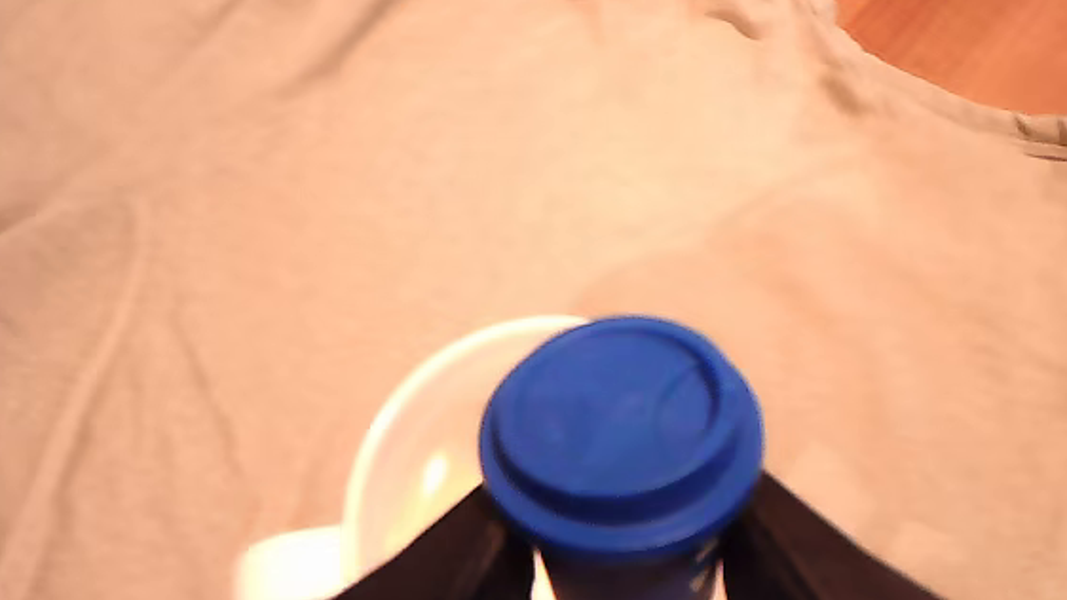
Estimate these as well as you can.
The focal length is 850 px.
### How far is the blue capsule from where the picture was taken?
I'd estimate 10.0 centimetres.

### How wide must the gripper open to fit around the blue capsule?
Something like 3.2 centimetres.

